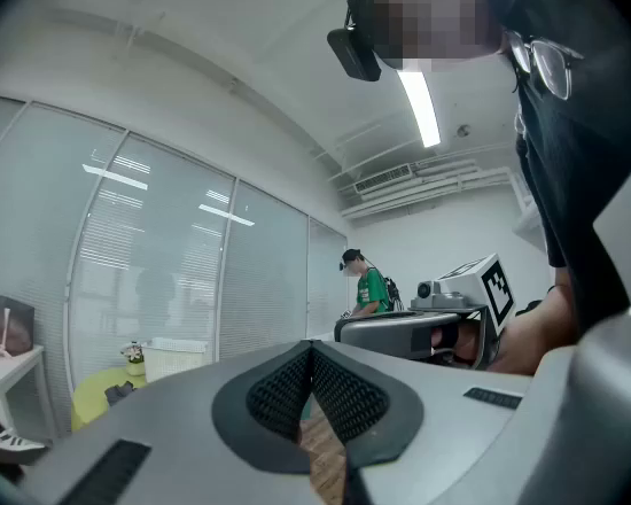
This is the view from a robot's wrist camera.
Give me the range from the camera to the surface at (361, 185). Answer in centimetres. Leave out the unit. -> 250.3
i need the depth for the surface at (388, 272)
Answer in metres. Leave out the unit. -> 2.694
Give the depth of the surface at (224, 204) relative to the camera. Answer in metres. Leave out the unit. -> 1.409
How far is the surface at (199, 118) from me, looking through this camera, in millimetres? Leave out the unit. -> 1219
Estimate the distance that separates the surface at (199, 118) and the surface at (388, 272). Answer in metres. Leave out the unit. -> 3.162
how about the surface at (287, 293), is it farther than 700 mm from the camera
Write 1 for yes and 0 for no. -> 1
